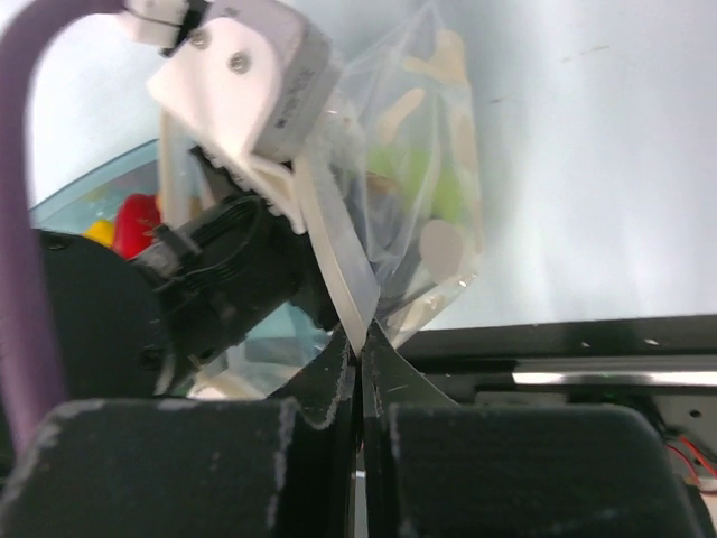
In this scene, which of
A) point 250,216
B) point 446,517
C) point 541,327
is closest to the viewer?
point 446,517

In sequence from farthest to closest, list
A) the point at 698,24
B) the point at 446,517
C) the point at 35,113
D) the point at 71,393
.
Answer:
1. the point at 35,113
2. the point at 698,24
3. the point at 71,393
4. the point at 446,517

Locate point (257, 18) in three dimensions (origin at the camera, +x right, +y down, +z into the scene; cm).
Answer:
(-3.0, -7.2, 12.4)

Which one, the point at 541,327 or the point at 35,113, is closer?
the point at 541,327

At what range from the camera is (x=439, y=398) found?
8.3 cm

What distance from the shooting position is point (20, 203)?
0.298 ft

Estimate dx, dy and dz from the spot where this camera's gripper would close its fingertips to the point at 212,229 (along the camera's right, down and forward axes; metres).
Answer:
(-0.061, -0.034, 0.030)

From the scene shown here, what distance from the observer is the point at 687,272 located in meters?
0.274

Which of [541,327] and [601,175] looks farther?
[541,327]

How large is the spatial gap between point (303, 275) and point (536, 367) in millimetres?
238

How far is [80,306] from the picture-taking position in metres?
0.111

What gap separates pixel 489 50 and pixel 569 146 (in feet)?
0.260

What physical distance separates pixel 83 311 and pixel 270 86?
0.262 ft

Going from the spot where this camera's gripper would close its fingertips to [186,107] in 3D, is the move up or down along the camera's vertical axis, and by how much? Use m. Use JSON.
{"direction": "up", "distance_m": 0.067}

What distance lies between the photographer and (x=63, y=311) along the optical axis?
0.108 metres

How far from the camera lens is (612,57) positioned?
0.820 feet

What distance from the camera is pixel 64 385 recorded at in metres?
0.102

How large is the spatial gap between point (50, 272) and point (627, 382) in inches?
13.84

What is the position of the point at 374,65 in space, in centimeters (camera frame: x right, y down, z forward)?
(0.8, -14.0, 29.6)

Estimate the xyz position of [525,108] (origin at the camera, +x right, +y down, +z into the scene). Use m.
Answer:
(0.104, -0.105, 0.279)

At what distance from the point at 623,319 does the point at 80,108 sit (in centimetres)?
54.8

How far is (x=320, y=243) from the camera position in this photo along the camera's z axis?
139mm

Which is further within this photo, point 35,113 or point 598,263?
point 35,113

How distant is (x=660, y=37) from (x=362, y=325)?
0.800 ft

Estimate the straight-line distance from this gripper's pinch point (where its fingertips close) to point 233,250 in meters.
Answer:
0.063

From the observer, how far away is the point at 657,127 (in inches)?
9.95

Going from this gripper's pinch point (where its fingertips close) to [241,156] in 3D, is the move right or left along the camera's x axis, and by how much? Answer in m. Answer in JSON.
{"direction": "left", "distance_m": 0.037}
